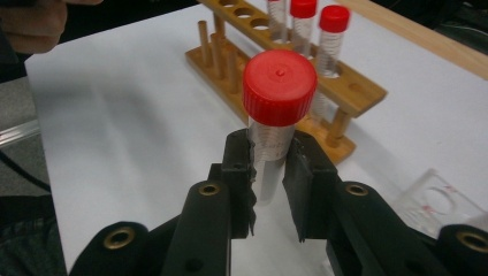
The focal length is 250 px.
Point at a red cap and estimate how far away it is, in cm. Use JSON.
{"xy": [280, 75], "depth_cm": 6.5}
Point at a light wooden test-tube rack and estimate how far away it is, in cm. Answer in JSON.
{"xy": [218, 60], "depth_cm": 28.4}
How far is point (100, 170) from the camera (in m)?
0.249
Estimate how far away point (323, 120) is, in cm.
26.4
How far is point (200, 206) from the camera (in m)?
0.063
